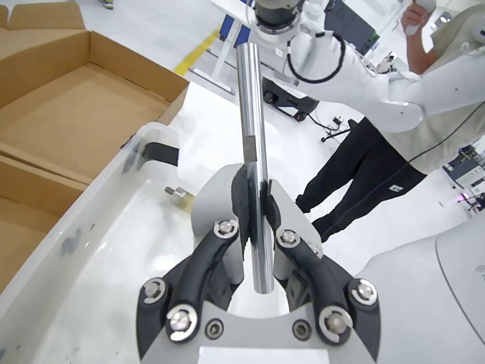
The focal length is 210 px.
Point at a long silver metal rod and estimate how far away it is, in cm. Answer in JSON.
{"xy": [246, 52], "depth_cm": 11.4}
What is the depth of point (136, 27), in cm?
191.3
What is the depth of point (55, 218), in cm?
21.9
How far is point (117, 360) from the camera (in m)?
0.180
